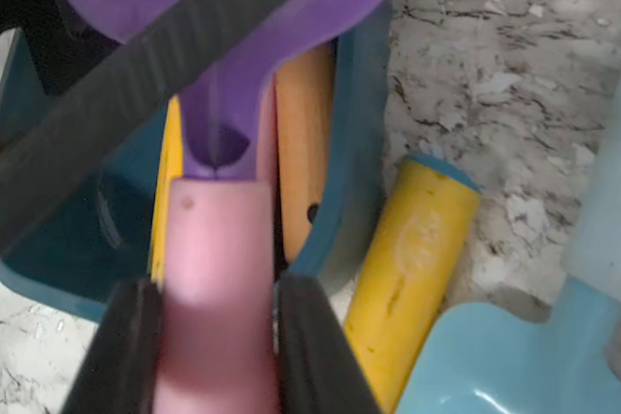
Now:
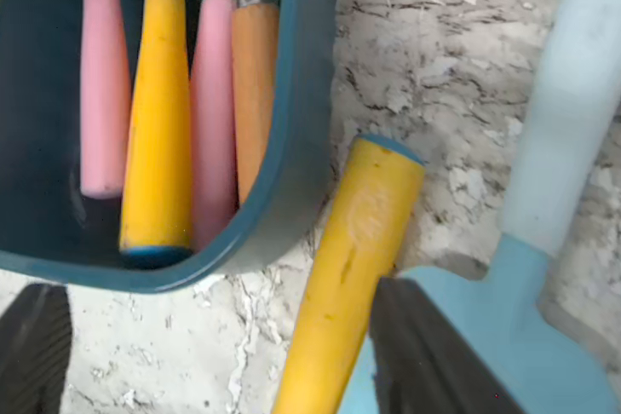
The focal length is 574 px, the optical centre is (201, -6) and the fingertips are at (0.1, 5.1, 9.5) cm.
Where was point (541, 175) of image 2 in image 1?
[616, 214]
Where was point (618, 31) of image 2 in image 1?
out of view
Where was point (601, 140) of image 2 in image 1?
out of view
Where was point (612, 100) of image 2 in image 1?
out of view
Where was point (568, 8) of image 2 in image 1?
out of view
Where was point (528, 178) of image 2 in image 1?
[600, 216]
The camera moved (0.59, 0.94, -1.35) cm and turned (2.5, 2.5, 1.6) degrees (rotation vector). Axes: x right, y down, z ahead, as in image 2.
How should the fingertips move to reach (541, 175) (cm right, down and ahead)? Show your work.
Same point in image 1: (616, 214)
Lens distortion: small
With the camera's turn undone = (616, 214) rotated by (-2.5, -2.5, -1.6) degrees = (592, 225)
Disparity in x = 592 - 541 = 51 px
Pixels from centre = 592 - 201 = 391 px
Depth = (focal length * move right - pixels from centre * move ahead) / disparity = (574 * 0.59 - 391 * (-1.35)) / 51 = (338.66 - (-527.85)) / 51 = 866.51 / 51 = 17.0 cm
Right of the camera: about 10.1 cm
Down from the camera: about 5.0 cm
Offset = (right, down, depth) - fingertips = (10.1, 5.0, 17.0) - (0.1, 5.1, 9.5) = (10.0, -0.1, 7.5) cm
Would closing now pinch that exact spot? no
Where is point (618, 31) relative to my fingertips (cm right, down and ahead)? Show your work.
Same point in image 1: out of view, so can't triangulate
Depth by eye: about 16.9 cm
Right of the camera = (x - centre x) * depth / focal length = (618 - 201) * 16.9 / 574 = 12.3 cm
Down from the camera = (y - centre y) * depth / focal length = (31 - (-6)) * 16.9 / 574 = 1.1 cm
Offset = (right, down, depth) - fingertips = (12.3, 1.1, 16.9) - (0.1, 5.1, 9.5) = (12.2, -4.0, 7.4) cm
Would closing now pinch that exact spot? no
